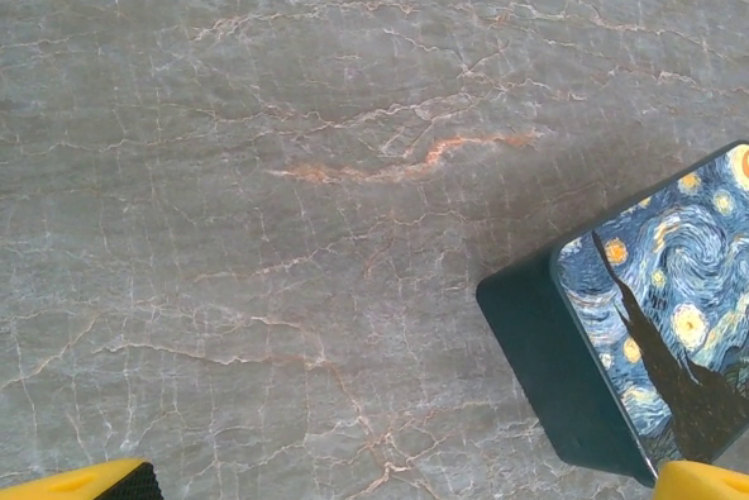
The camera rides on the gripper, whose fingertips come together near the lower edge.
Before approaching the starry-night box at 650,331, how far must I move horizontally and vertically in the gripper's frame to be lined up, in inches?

4.6 in right, 1.7 in down

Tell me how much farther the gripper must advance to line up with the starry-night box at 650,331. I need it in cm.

~13.9 cm

